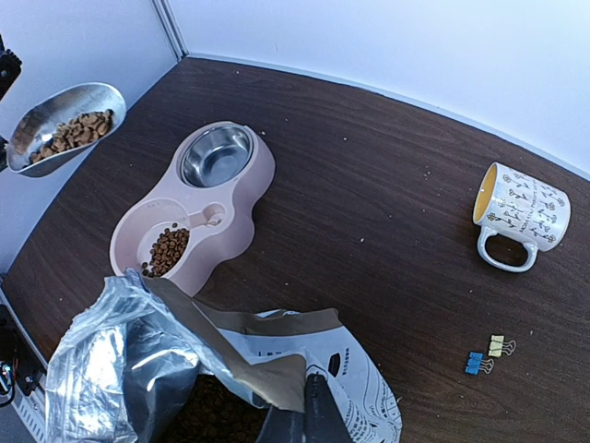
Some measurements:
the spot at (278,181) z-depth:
46.5 cm.
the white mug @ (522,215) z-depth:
31.4 cm.
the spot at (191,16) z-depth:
60.6 cm.
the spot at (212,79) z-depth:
62.5 cm.
